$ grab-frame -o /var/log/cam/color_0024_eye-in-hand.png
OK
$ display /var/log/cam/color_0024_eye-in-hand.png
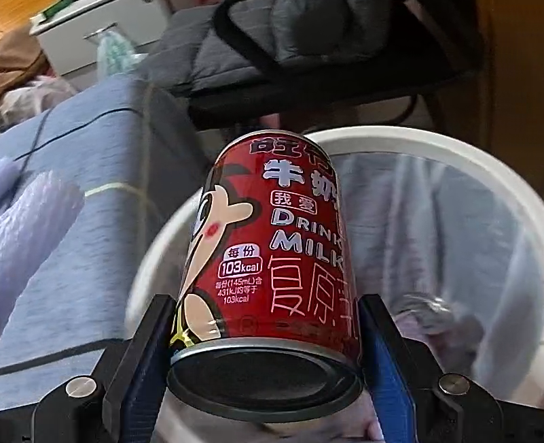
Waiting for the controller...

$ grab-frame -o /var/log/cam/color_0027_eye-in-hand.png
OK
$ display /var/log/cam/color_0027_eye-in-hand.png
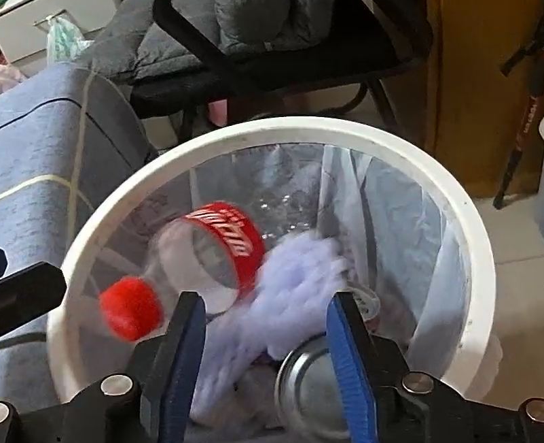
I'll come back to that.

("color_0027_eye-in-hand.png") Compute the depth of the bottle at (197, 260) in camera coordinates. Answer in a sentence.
Relative to the camera, the bottle at (197, 260) sits at a depth of 22 centimeters.

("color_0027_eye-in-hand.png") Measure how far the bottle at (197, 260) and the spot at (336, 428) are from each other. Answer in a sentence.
The segment joining the bottle at (197, 260) and the spot at (336, 428) has a length of 11 centimeters.

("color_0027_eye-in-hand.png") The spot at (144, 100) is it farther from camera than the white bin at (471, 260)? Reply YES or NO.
YES

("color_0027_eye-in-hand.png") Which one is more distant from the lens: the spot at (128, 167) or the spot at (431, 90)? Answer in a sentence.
Between the spot at (128, 167) and the spot at (431, 90), the object deeper in the scene is the spot at (431, 90).

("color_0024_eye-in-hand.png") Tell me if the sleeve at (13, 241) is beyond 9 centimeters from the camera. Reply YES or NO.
YES

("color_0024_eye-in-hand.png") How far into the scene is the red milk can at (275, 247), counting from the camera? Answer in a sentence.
The red milk can at (275, 247) is at a depth of 10 centimeters.

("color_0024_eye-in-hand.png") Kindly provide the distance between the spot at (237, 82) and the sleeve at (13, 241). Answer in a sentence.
The estimated distance from the sleeve at (13, 241) to the spot at (237, 82) is 51 centimeters.

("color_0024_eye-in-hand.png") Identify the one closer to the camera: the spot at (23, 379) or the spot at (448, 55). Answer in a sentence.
Comparing how far the spot at (23, 379) and the spot at (448, 55) are from the camera, the nearer is the spot at (23, 379).

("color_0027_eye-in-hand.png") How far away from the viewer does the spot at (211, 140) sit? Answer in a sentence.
Measured from the camera, the spot at (211, 140) is 29 centimeters away.

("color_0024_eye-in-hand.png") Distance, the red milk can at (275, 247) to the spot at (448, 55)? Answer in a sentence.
The distance of the red milk can at (275, 247) from the spot at (448, 55) is about 60 centimeters.

